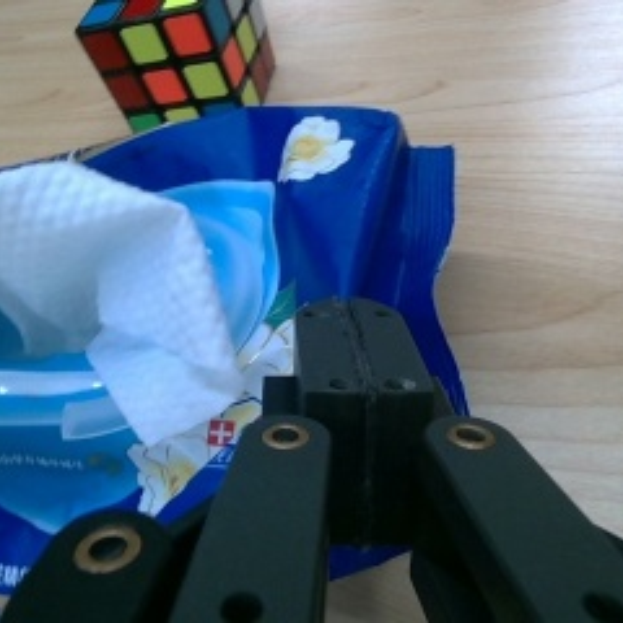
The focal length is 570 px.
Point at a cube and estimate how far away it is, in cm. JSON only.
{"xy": [183, 58], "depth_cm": 21.6}
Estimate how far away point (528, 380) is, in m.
0.151
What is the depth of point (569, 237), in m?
0.174
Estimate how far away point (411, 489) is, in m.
0.080
